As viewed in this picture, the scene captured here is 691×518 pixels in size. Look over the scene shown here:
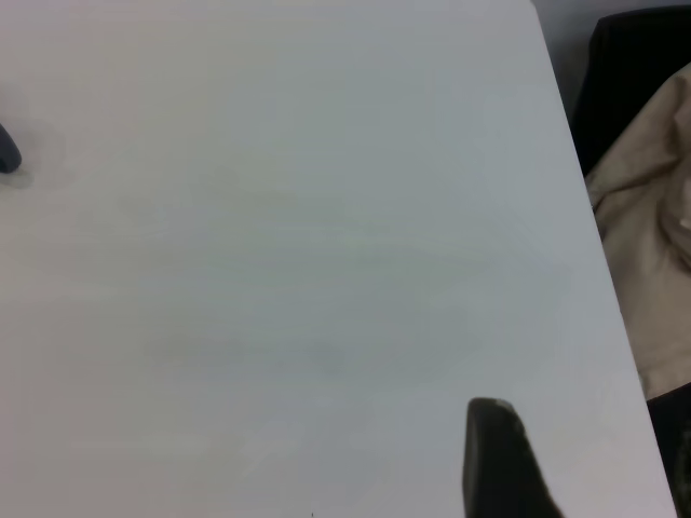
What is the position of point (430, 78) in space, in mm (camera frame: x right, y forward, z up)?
(91, 660, 187)

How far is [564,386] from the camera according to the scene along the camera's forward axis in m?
0.506

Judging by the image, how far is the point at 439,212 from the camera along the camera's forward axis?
579 mm

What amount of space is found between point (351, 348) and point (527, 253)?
0.178m

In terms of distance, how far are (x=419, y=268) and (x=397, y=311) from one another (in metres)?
0.046

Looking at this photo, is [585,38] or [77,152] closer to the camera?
[77,152]

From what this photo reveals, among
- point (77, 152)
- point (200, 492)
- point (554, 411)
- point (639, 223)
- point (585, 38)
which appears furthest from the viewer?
point (585, 38)

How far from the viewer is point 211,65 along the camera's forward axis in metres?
0.646

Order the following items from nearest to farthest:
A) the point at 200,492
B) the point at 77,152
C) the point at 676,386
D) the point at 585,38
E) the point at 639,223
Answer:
the point at 200,492, the point at 77,152, the point at 676,386, the point at 639,223, the point at 585,38

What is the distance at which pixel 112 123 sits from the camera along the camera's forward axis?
1.969 feet

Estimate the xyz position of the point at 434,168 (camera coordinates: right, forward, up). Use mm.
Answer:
(87, 603, 88)

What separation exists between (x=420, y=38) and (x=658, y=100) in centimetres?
27.1

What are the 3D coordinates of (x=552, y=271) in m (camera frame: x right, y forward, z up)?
(0.180, 0.557, -0.006)

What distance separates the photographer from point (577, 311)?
0.540m

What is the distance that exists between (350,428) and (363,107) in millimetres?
314

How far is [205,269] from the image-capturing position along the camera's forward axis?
53.4 centimetres

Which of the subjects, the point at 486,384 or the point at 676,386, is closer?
the point at 486,384

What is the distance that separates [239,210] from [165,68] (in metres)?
0.181

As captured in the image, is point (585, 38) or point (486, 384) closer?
point (486, 384)

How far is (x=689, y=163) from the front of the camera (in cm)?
69.2

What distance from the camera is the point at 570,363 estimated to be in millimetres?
516

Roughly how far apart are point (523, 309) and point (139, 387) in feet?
1.001

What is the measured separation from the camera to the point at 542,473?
47.0 cm
